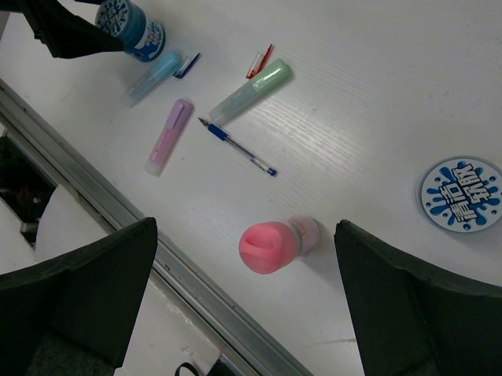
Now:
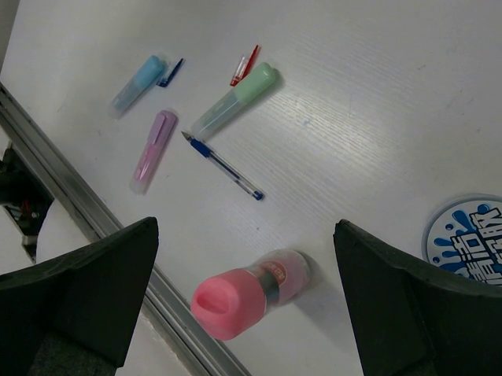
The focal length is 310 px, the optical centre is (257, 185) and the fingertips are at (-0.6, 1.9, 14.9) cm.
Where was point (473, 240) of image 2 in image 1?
[454, 188]
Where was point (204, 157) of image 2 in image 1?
[220, 140]
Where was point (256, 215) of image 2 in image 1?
[270, 189]
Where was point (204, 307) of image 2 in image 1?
[254, 246]
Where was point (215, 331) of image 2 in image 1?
[261, 265]
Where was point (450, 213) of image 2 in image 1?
[438, 169]
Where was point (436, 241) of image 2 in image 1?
[428, 190]
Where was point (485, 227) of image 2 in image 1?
[462, 178]
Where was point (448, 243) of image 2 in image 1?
[436, 191]
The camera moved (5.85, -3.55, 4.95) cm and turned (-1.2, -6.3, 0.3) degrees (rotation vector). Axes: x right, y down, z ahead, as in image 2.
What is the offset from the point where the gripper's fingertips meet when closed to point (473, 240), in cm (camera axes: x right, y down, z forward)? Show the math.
In image 1: (454, 188)
Lens distortion: small
With the camera's turn undone = (454, 188) rotated by (1.2, 6.3, -0.3) degrees = (506, 180)
Disparity in y = 180 - 240 = -60 px
Pixels from centre = 180 - 185 = -5 px
Depth = (focal length × move down - pixels from centre × move ahead) / disparity = (310 × (-3.55) - (-5) × 4.95) / (-60) = (-1100.5 - (-24.75)) / (-60) = -1075.75 / (-60) = 17.9 cm
Right of the camera ≈ 12.7 cm
Down from the camera ≈ 3.2 cm
From the fingertips = (right, down, depth) - fingertips = (12.7, 3.2, 17.9) - (-0.6, 1.9, 14.9) = (13.3, 1.3, 3.0) cm
Between the fingers? no
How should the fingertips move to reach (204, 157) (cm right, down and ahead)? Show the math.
In image 1: (220, 140)
Lens distortion: small
With the camera's turn undone = (220, 140) rotated by (1.2, 6.3, -0.3) degrees = (254, 134)
Disparity in x = 254 - 204 = 50 px
Pixels from centre = 254 - 257 = -3 px
Depth = (focal length × move right - pixels from centre × move ahead) / disparity = (310 × 5.85 - (-3) × 4.95) / 50 = (1813.5 - (-14.85)) / 50 = 1828.35 / 50 = 36.6 cm
Right of the camera = (x - centre x) × depth / focal length = (204 - 257) × 36.6 / 310 = -6.3 cm
Down from the camera = (y - centre y) × depth / focal length = (157 - 185) × 36.6 / 310 = -3.3 cm
From the fingertips = (right, down, depth) - fingertips = (-6.3, -3.3, 36.6) - (-0.6, 1.9, 14.9) = (-5.7, -5.2, 21.7) cm
Between the fingers? no
